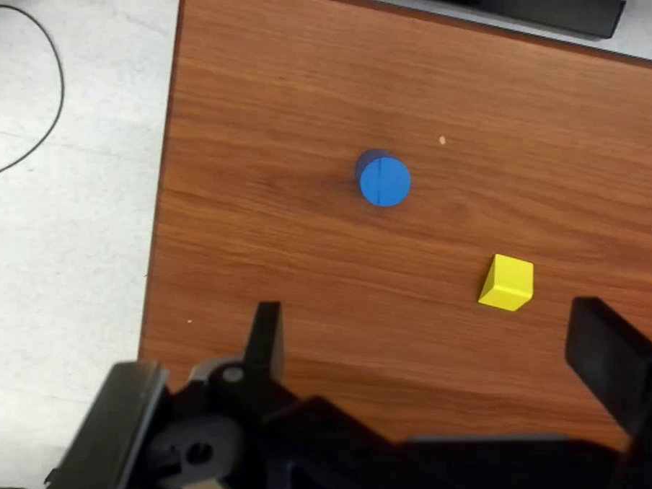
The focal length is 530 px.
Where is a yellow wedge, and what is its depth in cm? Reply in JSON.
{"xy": [509, 282], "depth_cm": 38.7}
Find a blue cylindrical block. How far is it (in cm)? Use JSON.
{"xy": [384, 179], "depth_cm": 31.6}
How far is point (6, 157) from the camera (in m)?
1.215
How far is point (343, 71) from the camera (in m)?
0.363
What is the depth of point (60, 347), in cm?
136.2
